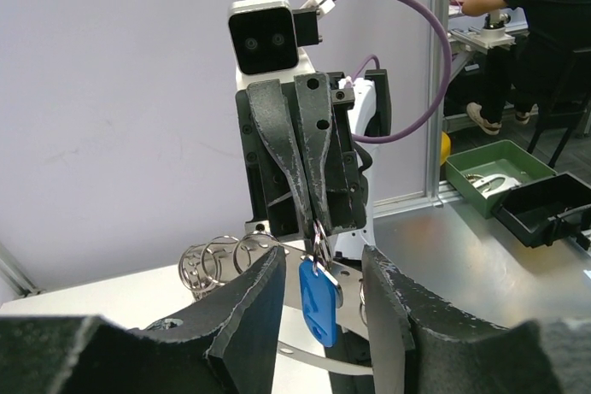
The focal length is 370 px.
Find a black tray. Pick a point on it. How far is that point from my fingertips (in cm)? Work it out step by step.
Where the fingertips would meet: pixel (325, 254), depth ≈ 14.9 cm
Black tray: pixel (544, 197), depth ≈ 80.7 cm
Ahead = object depth - fingertip depth = 80.7 - 14.9 = 65.8 cm
Right of the fingertips ≈ 47.3 cm
Down from the fingertips ≈ -4.4 cm
Straight-line distance = √(ahead² + right² + down²) = √(65.8² + 47.3² + (-4.4)²) = 81.2 cm
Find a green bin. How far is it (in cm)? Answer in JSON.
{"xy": [499, 157], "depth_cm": 97.6}
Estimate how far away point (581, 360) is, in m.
0.03
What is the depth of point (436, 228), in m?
0.83
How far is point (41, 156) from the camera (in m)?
0.69
